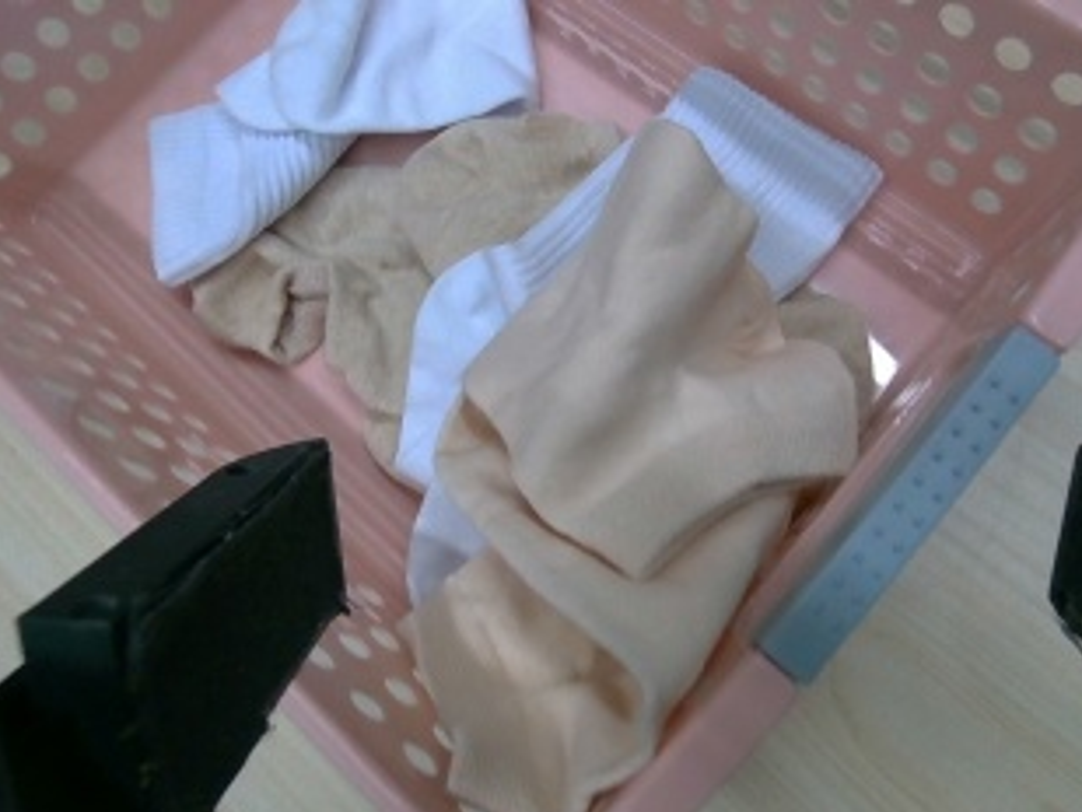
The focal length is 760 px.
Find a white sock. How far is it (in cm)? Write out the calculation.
Position in the image: (376, 64)
Edge pixels: (246, 66), (533, 66)
Apparent size = 533 - 246 = 287 px
True size ≈ 9.3 cm
Depth = focal length × true size / apparent size = 760 × 9.3 / 287 = 24.6 cm
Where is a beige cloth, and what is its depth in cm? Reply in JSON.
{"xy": [646, 428], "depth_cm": 15.5}
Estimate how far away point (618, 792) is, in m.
0.135
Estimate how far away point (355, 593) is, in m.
0.199
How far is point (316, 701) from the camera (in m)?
0.143
